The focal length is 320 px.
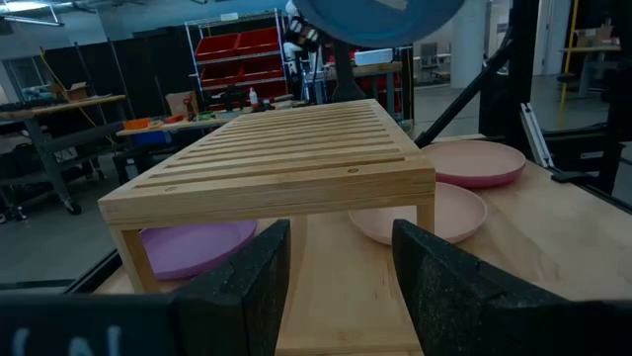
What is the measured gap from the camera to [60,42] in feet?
15.078

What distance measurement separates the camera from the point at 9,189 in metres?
3.453

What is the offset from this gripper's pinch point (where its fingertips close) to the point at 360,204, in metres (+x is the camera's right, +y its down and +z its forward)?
(0.021, -0.003, 0.124)

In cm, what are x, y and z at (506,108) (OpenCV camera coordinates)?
(47.5, -18.6, 80.5)

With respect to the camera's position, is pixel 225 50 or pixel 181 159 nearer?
pixel 181 159

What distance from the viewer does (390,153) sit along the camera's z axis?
0.262 meters

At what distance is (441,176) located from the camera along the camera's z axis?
0.605 meters

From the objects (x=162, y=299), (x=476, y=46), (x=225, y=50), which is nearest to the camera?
(x=162, y=299)

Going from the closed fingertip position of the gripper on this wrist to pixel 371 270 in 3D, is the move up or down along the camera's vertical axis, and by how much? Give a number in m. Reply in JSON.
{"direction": "down", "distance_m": 0.092}

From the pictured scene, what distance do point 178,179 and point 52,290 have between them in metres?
2.538

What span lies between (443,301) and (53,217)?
434.5cm

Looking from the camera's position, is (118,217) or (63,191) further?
(63,191)

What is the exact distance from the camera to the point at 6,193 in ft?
11.237

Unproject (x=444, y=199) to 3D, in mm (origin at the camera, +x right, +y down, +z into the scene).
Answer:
(219, 31, 553)

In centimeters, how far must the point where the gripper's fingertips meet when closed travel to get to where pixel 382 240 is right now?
34.0

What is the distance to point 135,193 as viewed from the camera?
0.249 meters

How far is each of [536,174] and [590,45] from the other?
4626 mm

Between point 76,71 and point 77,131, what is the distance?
0.948 meters

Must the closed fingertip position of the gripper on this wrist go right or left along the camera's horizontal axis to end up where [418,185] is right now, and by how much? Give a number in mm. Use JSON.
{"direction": "right", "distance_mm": 60}

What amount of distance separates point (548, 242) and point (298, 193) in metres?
0.379

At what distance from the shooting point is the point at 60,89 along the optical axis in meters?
3.809

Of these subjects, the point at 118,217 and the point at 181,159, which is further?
the point at 181,159

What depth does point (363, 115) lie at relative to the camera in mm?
440

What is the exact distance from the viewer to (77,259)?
243.5 centimetres

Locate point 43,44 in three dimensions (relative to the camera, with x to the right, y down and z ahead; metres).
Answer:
(-3.887, -1.931, 4.476)

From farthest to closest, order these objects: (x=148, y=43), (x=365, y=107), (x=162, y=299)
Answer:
(x=148, y=43), (x=365, y=107), (x=162, y=299)

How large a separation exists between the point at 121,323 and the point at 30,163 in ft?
15.540
